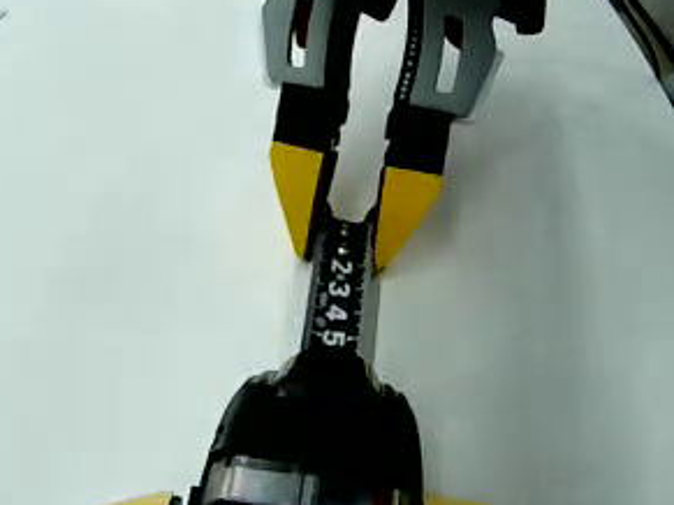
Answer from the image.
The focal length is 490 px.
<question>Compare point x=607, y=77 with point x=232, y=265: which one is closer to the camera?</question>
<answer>Point x=232, y=265</answer>
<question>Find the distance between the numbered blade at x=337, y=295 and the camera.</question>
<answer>Roughly 18.8 cm</answer>
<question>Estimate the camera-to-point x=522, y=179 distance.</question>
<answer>Roughly 23.4 cm</answer>
